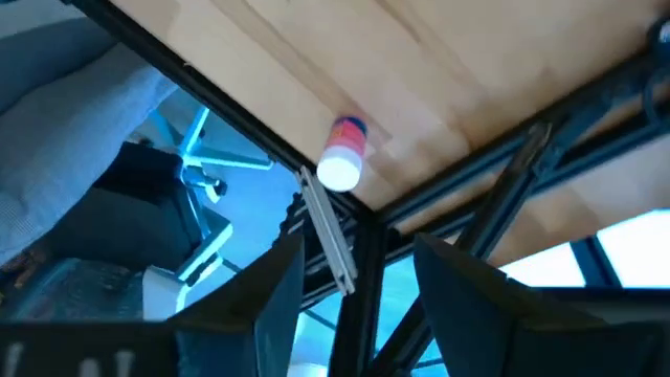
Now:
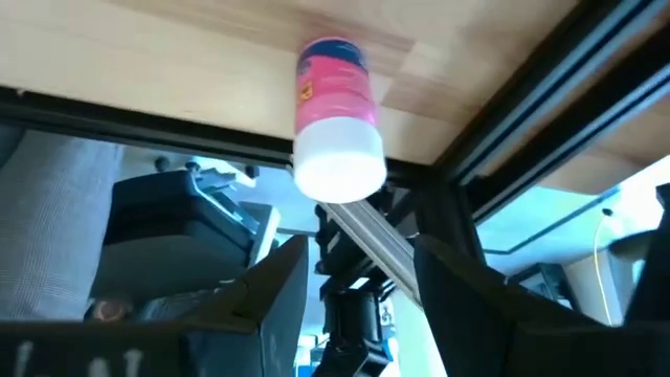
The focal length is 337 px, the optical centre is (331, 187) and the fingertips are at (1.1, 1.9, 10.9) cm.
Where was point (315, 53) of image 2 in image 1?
[348, 120]
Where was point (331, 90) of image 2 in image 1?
[350, 138]
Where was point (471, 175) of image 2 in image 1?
[393, 224]
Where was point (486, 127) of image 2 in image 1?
[411, 197]
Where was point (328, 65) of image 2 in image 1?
[352, 127]
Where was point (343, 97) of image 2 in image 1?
[354, 144]
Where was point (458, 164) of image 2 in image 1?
[389, 214]
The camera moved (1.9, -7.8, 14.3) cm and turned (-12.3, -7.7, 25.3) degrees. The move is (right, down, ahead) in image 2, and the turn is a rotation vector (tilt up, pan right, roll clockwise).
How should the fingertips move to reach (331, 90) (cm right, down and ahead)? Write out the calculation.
Same point in image 1: (350, 138)
Lens distortion: small
With the camera's turn undone = (350, 138) rotated by (12.3, 7.7, -25.3) degrees = (356, 48)
Disparity in y = 48 - 90 = -42 px
Pixels from centre = 48 - 187 = -139 px
Depth = (focal length * move down - pixels from centre * move ahead) / disparity = (337 * (-7.8) - (-139) * 14.3) / (-42) = (-2628.6 - (-1987.7)) / (-42) = -640.9 / (-42) = 15.3 cm
Right of the camera = (x - centre x) * depth / focal length = (331 - 331) * 15.3 / 337 = 0.0 cm
Down from the camera = (y - centre y) * depth / focal length = (90 - 187) * 15.3 / 337 = -4.4 cm
From the fingertips = (right, down, depth) - fingertips = (0.0, -4.4, 15.3) - (1.1, 1.9, 10.9) = (-1.1, -6.3, 4.4) cm
Is that point where the fingertips would close? no
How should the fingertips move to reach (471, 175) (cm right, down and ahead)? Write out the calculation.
Same point in image 1: (393, 224)
Lens distortion: small
With the camera's turn undone = (393, 224) rotated by (12.3, 7.7, -25.3) degrees = (435, 112)
Disparity in y = 112 - 175 = -63 px
Pixels from centre = 112 - 187 = -75 px
Depth = (focal length * move down - pixels from centre * move ahead) / disparity = (337 * (-7.8) - (-75) * 14.3) / (-63) = (-2628.6 - (-1072.5)) / (-63) = -1556.1 / (-63) = 24.7 cm
Right of the camera = (x - centre x) * depth / focal length = (471 - 331) * 24.7 / 337 = 10.3 cm
Down from the camera = (y - centre y) * depth / focal length = (175 - 187) * 24.7 / 337 = -0.9 cm
From the fingertips = (right, down, depth) - fingertips = (10.3, -0.9, 24.7) - (1.1, 1.9, 10.9) = (9.2, -2.8, 13.8) cm
Is that point where the fingertips would close? no
